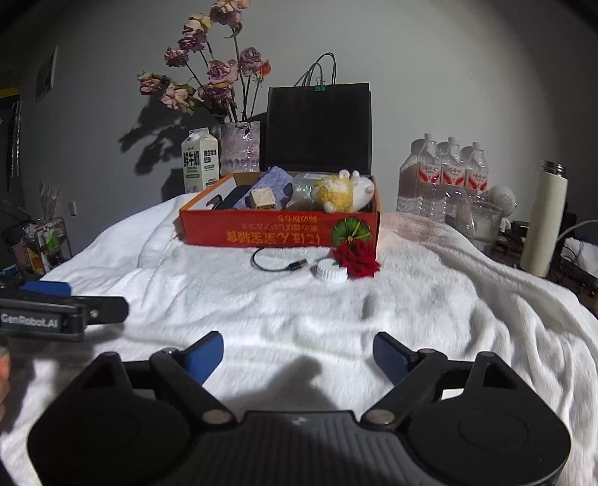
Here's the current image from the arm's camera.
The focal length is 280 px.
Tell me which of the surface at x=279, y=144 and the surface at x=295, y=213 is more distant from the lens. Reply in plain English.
The surface at x=279, y=144.

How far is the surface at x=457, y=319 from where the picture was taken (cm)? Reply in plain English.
25.1 cm or so.

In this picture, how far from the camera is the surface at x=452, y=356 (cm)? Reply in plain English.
That's 20.7 cm.

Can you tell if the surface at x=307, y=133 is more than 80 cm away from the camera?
No

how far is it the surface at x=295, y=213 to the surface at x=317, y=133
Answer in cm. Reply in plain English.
Roughly 30.2 cm.

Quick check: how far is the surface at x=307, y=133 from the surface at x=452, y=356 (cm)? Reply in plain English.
Just about 56.1 cm.

